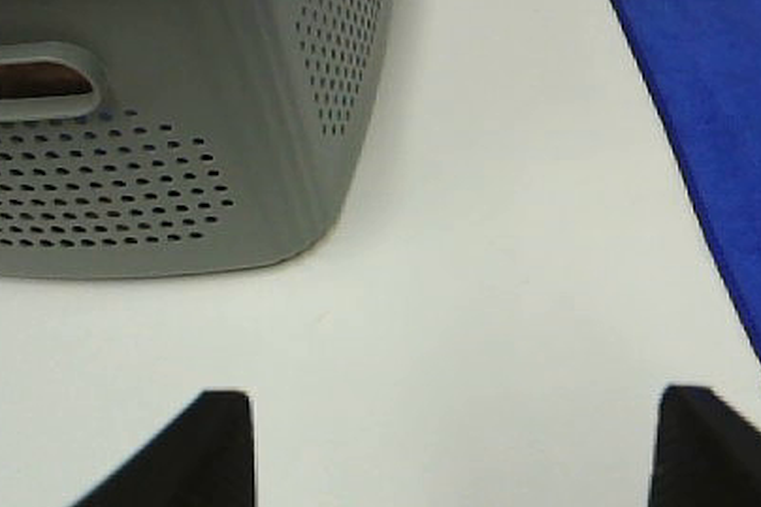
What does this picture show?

A white surface seen from above, with part of a grey plastic basket with small holes at the upper left, a blue cloth at the right, and two dark gripper fingers at the bottom.

Is the grey perforated basket at column 228, row 138 found on the right side of the jaws from the camera's view?

No.

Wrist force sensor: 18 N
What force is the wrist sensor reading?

18 N

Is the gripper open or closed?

It is open.

